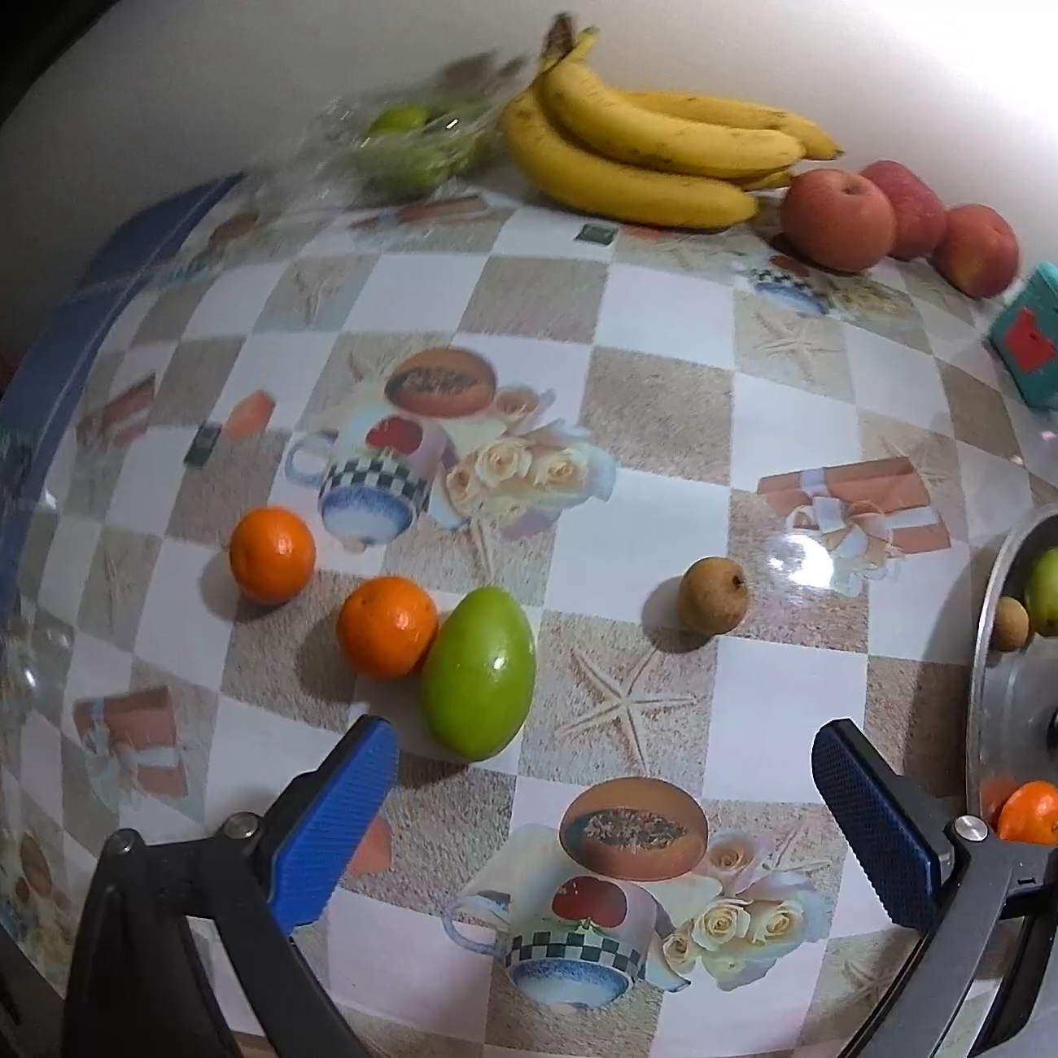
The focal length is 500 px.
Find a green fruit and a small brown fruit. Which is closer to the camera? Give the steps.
Green fruit: pixel (477, 677), depth ≈ 14.0 cm
Small brown fruit: pixel (712, 589), depth ≈ 16.3 cm
Compare the depths: 14.0 < 16.3
Closer: green fruit
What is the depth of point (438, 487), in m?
0.190
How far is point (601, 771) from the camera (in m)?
0.165
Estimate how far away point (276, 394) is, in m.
0.199
